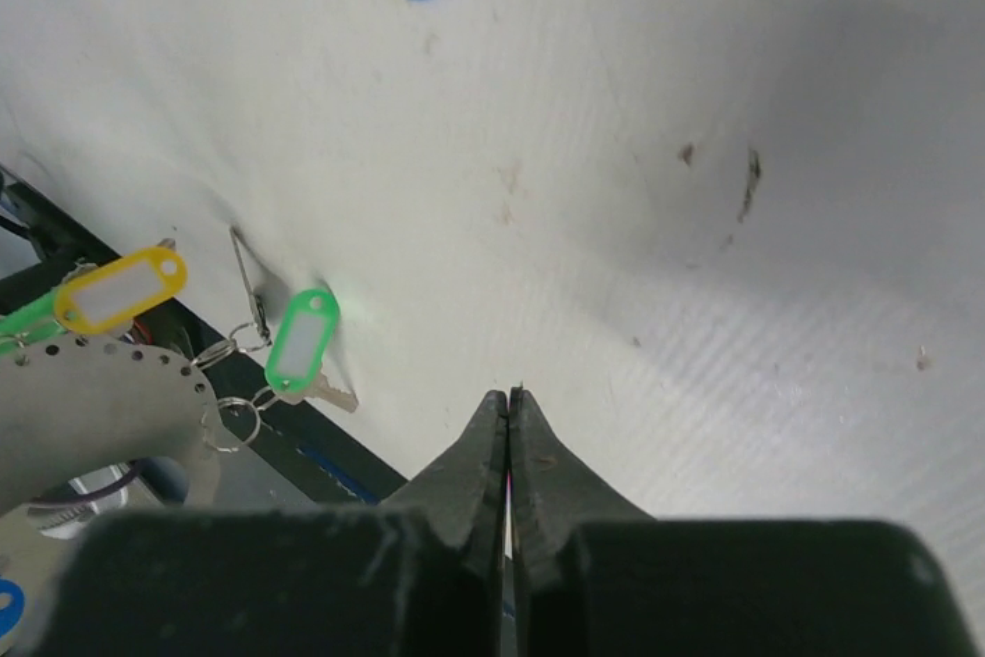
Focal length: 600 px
Q1. how much to nudge the hand left or right for the green tag located at column 315, row 312
(Unit: cm) A rough figure will do.
A1. left: 8 centimetres

Q2. the yellow tag located at column 121, row 288 less than 13 centimetres from the end effector fingertips
A2. nope

Q3. Estimate how far from the lens the green tag located at column 315, row 312 is. (Unit: cm) A rough figure will do.
A3. about 26 centimetres

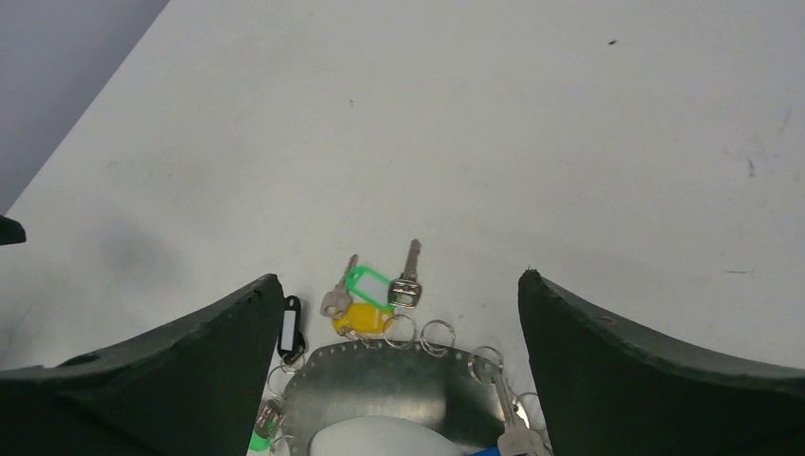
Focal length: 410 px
Q4. how much to nudge the hand left or right for the yellow tag located at column 365, row 318
(Unit: cm) A rough figure will do.
A4. left: 3 centimetres

Q5. the small silver key located at column 403, row 287 less than 20 centimetres from the end effector fingertips
A5. yep

Q6. Estimate how far from the lens the yellow tag located at column 365, row 318 is. (Unit: cm) A rough figure will do.
A6. about 30 centimetres

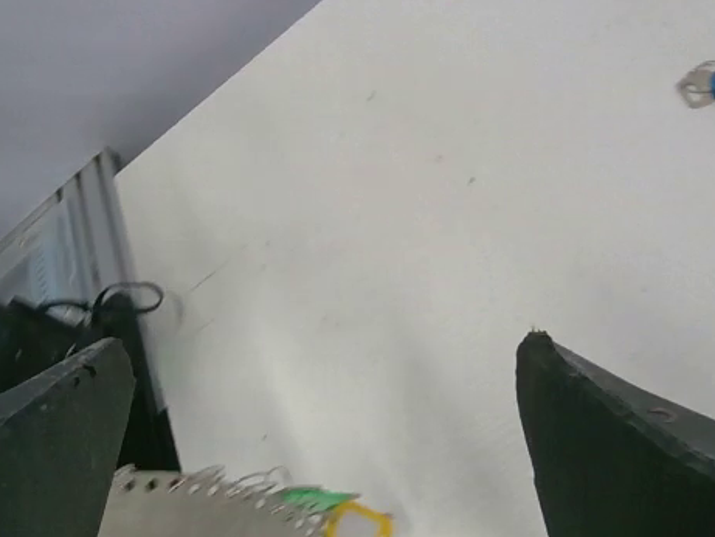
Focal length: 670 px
Q7. the yellow tag less than 11 centimetres from the end effector fingertips
A7. nope

